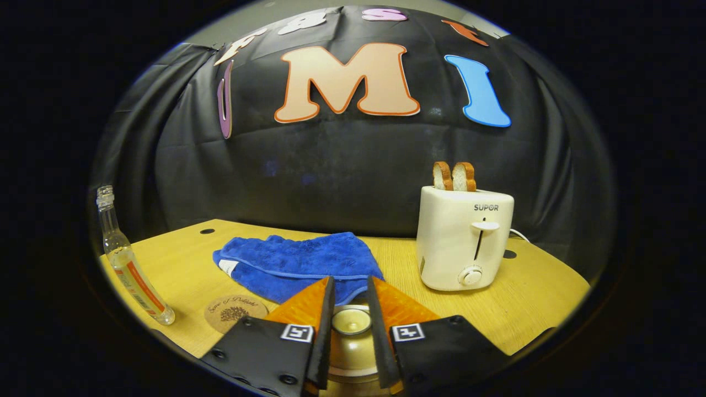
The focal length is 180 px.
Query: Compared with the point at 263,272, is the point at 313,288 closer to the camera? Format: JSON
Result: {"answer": true}
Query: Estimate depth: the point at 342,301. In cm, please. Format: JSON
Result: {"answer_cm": 19.6}
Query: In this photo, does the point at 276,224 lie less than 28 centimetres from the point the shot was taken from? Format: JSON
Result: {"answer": false}
